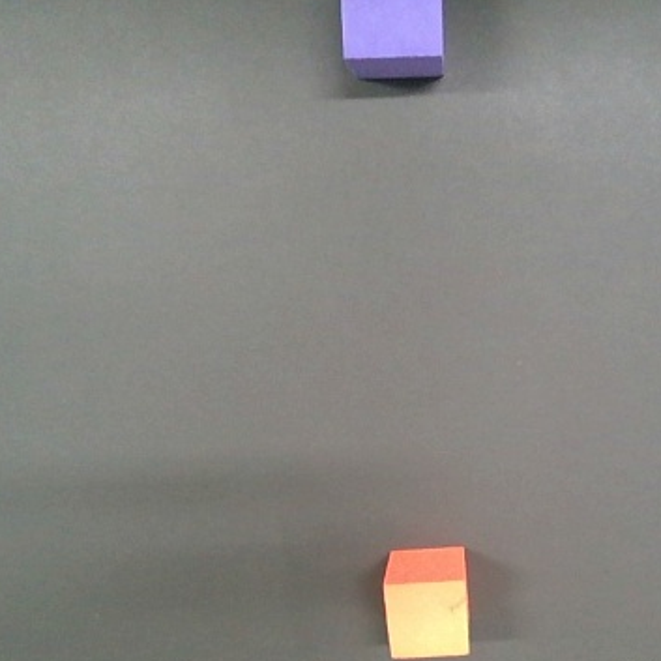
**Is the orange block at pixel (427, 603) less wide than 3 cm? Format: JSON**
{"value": false}

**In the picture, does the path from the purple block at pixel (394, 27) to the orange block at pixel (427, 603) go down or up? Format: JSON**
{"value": "down"}

